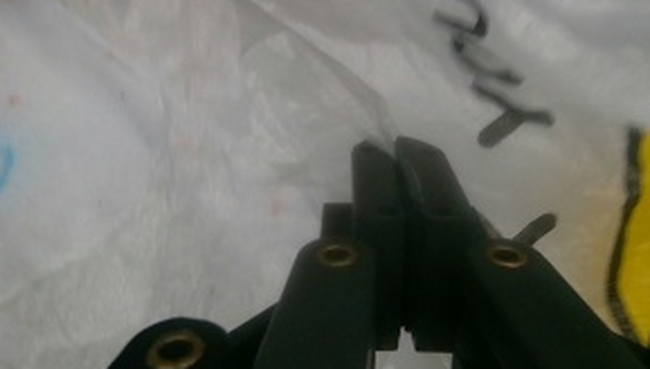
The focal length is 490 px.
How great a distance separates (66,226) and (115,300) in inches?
1.45

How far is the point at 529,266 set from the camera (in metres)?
0.068

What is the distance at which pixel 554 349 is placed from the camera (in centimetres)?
5.4

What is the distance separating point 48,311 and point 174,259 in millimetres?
42

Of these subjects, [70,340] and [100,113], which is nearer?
[70,340]

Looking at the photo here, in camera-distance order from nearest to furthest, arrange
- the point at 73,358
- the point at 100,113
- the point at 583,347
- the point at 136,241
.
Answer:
the point at 583,347 → the point at 73,358 → the point at 136,241 → the point at 100,113

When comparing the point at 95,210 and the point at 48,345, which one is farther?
the point at 95,210

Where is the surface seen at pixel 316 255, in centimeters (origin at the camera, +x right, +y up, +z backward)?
(-0.1, -1.1, -7.4)

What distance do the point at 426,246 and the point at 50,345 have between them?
140 mm

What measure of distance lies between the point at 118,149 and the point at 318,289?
165 mm

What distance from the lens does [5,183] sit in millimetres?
194

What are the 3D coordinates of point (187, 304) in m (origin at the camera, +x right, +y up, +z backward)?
(-0.047, -0.041, -0.173)

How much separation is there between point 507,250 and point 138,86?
19.6cm

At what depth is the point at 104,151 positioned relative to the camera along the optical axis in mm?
205

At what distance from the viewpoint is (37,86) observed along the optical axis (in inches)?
8.72

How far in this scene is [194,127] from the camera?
213 millimetres

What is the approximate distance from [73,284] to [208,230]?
0.048m

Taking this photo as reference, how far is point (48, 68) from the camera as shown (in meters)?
0.228

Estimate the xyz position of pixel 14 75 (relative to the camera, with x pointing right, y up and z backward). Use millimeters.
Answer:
(-138, 49, -224)

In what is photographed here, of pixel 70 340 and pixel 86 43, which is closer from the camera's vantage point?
pixel 70 340

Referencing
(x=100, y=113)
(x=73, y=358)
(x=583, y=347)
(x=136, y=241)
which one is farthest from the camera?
(x=100, y=113)

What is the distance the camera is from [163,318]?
16.9 centimetres

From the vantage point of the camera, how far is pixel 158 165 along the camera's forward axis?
203 mm
